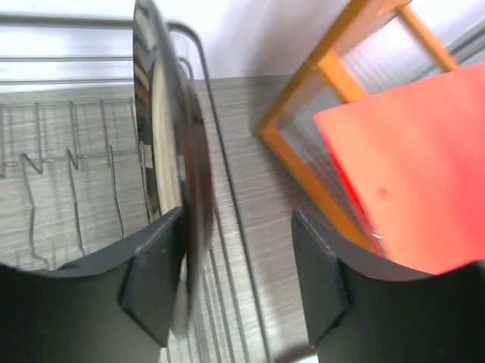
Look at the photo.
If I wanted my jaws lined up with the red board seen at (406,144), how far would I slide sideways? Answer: 13.3 centimetres right.
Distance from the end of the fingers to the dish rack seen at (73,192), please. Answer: My estimate: 23.5 centimetres.
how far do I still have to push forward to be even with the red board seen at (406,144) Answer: Close to 9.3 centimetres.
